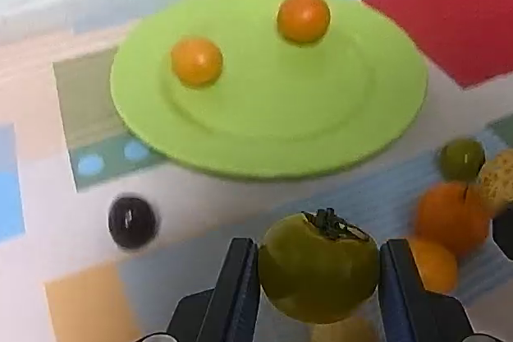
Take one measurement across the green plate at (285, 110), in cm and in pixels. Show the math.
Actual size ≈ 21.3 cm
Opposite edges: (110, 81), (426, 81)
Size in pixels = 426 − 110 = 316 px
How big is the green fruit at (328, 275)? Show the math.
Actual size ≈ 2.7 cm
Opposite edges: (265, 233), (364, 300)
Size in pixels = √((364 − 265)² + (300 − 233)²) = 120 px
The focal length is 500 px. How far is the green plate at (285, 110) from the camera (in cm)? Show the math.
Distance = focal length × actual size ÷ size in pixels = 500 × 21.3 ÷ 316 = 33.7 cm
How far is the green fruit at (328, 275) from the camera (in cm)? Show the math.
Distance = focal length × actual size ÷ size in pixels = 500 × 2.7 ÷ 120 = 11.2 cm
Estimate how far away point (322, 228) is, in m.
0.11
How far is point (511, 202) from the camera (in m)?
0.13
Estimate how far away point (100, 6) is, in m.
0.38
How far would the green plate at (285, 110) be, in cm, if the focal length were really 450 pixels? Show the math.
Distance = focal length × actual size ÷ size in pixels = 450 × 21.3 ÷ 316 = 30.3 cm
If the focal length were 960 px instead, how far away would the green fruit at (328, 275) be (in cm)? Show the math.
Distance = focal length × actual size ÷ size in pixels = 960 × 2.7 ÷ 120 = 21.6 cm
